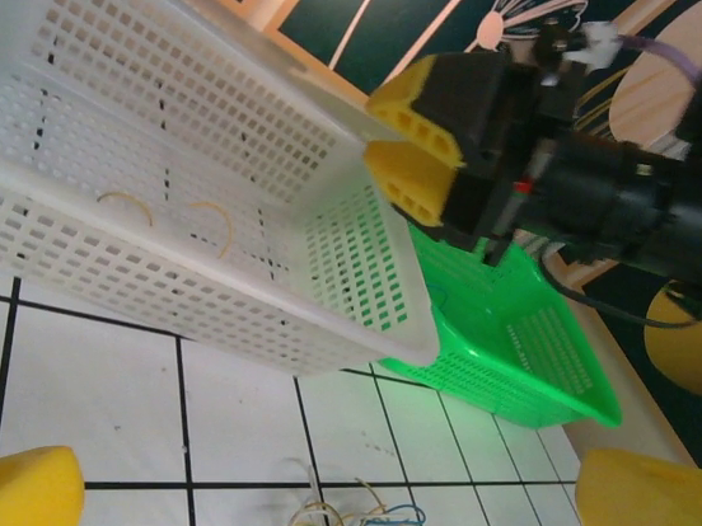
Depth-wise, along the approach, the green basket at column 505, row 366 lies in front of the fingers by 287 millimetres.
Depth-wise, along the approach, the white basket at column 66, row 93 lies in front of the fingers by 352 millimetres.
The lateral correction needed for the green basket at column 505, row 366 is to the right.
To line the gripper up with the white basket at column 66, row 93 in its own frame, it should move 204 millimetres to the left and 36 millimetres up.
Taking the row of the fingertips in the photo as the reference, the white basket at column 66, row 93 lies above it.
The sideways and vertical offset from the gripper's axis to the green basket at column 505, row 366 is 155 millimetres to the right and 177 millimetres down.
